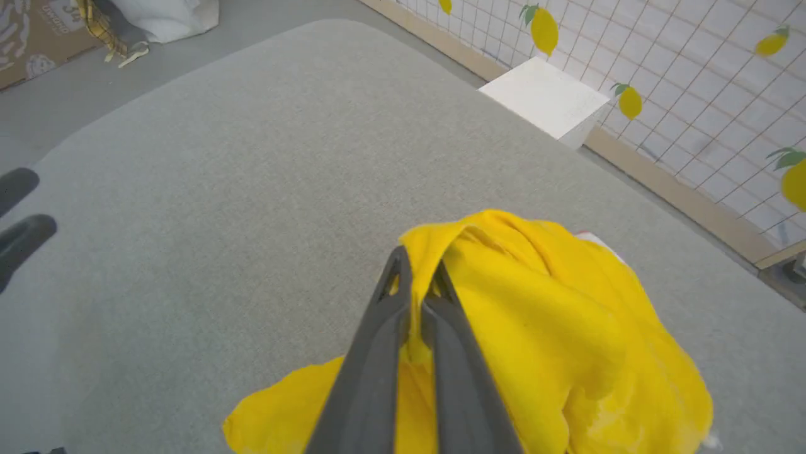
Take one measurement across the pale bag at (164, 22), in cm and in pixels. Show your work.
Physical size ~ 30.0 cm
Edge pixels: (128, 22), (218, 22)
Apparent size = 218 - 128 = 90 px
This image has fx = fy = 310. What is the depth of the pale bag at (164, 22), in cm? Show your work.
Distance = focal length * physical size / apparent size = 310 * 30.0 / 90 = 103.3 cm
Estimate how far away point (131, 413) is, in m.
0.207
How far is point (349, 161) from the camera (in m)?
0.304
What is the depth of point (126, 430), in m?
0.203
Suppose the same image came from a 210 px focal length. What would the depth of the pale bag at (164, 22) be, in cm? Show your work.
Distance = focal length * physical size / apparent size = 210 * 30.0 / 90 = 70.0 cm
